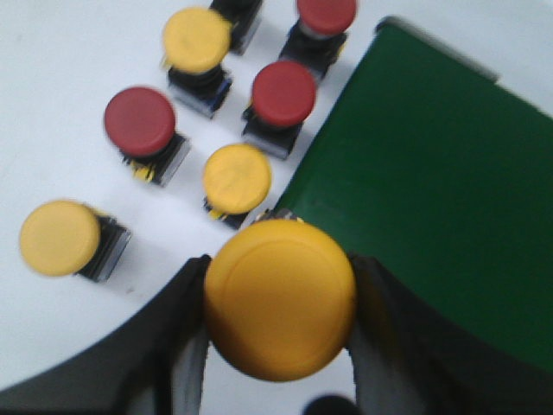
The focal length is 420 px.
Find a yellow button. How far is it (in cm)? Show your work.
Pixel: (279, 303)
Opposite edges: (280, 220), (280, 380)
Apparent size = 380 - 220 = 160 px
Physical size ~ 3.9 cm
Depth = focal length * physical size / apparent size = 420 * 3.9 / 160 = 10.2 cm
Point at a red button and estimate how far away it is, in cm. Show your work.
Pixel: (139, 116)
Opposite edges: (114, 95), (165, 146)
Apparent size = sqrt((165 - 114)**2 + (146 - 95)**2) = 72 px
Physical size ~ 3.8 cm
Depth = focal length * physical size / apparent size = 420 * 3.8 / 72 = 22.2 cm
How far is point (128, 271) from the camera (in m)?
0.29
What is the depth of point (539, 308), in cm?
23.9
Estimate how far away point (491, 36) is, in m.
0.35
